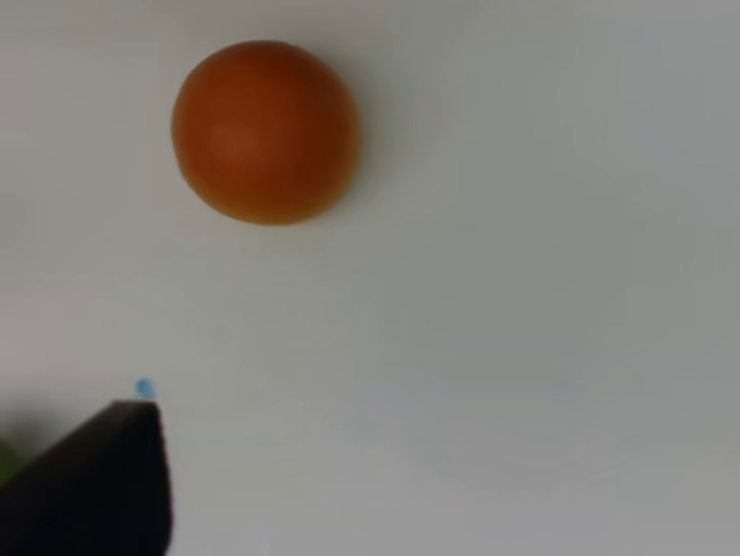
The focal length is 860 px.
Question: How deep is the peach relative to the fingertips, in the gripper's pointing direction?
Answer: 7.2 in

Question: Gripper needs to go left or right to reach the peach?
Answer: left

